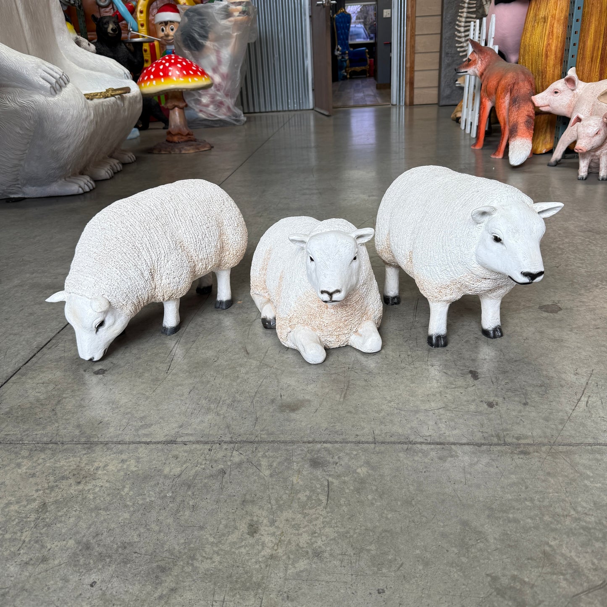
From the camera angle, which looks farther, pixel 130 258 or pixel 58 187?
pixel 58 187

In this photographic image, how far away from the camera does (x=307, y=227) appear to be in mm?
2514

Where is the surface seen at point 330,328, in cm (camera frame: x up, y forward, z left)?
(-10, 229, -12)

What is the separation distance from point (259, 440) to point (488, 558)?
79cm

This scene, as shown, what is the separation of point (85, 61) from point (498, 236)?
18.5 ft

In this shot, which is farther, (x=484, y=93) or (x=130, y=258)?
(x=484, y=93)

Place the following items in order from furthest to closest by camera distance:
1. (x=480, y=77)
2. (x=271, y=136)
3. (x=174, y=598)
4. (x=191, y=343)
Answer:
(x=271, y=136) → (x=480, y=77) → (x=191, y=343) → (x=174, y=598)

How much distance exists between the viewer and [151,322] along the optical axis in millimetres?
2762

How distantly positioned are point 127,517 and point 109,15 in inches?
382

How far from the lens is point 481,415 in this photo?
1.90 m

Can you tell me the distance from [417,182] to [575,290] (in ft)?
3.41

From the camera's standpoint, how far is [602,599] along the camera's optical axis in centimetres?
124

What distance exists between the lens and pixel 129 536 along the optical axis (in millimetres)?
1491

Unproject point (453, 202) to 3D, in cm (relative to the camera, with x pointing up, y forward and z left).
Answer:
(40, 216, -60)

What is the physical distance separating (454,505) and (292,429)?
60 cm

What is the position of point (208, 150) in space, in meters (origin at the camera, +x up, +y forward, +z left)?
(2.07, 7.35, 1.28)

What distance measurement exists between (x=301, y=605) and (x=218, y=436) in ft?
2.33

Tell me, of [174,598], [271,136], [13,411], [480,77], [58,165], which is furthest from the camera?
[271,136]

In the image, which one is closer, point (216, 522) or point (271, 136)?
point (216, 522)

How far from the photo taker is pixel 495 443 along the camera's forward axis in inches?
69.1

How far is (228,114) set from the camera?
949 cm

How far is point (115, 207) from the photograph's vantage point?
244cm

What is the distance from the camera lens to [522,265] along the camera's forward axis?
1855mm
